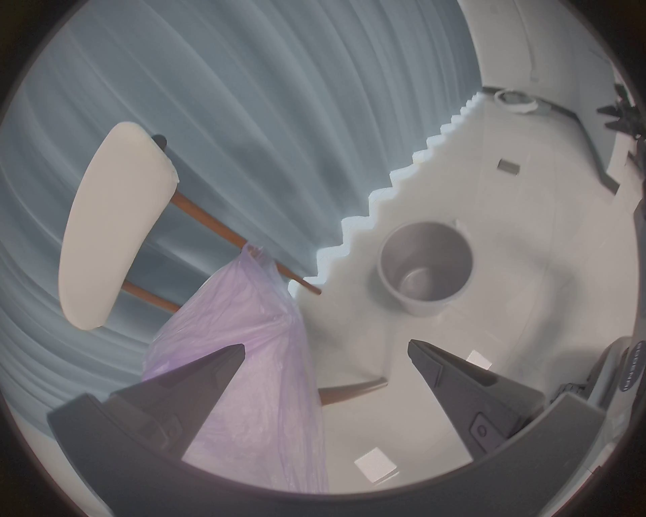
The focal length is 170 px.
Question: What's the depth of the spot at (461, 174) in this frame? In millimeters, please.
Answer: about 663 mm

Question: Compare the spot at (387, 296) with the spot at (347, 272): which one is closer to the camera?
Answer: the spot at (387, 296)

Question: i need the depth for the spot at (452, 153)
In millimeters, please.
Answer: about 750 mm

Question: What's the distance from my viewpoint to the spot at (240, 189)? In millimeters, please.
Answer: about 436 mm

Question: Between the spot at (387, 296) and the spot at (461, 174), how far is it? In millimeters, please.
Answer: about 715 mm

